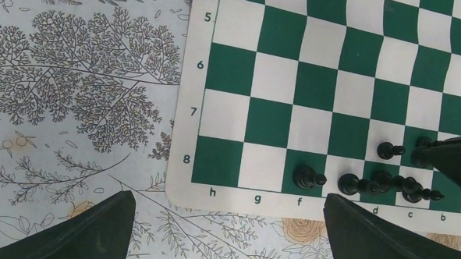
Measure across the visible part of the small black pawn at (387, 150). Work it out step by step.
True size ≈ 2.3 cm
Edge pixels: (377, 150), (404, 150)
Apparent size = 404 - 377 = 27 px
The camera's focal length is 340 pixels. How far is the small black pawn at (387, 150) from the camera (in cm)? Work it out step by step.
Depth = focal length · true size / apparent size = 340 · 2.3 / 27 = 29.0 cm
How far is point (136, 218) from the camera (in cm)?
25.4
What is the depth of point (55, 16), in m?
0.239
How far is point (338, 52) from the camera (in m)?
0.288
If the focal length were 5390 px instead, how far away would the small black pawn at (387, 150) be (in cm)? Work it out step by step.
Depth = focal length · true size / apparent size = 5390 · 2.3 / 27 = 459.1 cm
